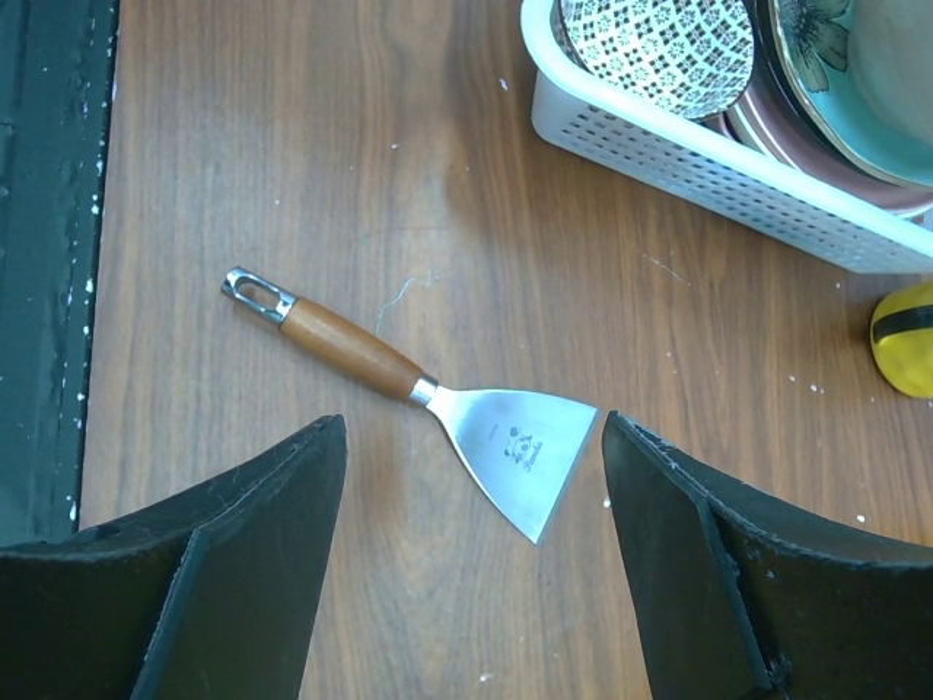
The fingertips would come level with the wooden-handled spatula after a forward move of 10 cm.
The pale green flowered plate seen at x=808, y=28 lies to the gripper's right.
Seen from the wrist camera, the yellow mug is offset from the fingertips by 27 cm right.
Counting only the direction the gripper points, the pale green flowered plate seen at x=808, y=28 is ahead of the jaw tips by 27 cm.
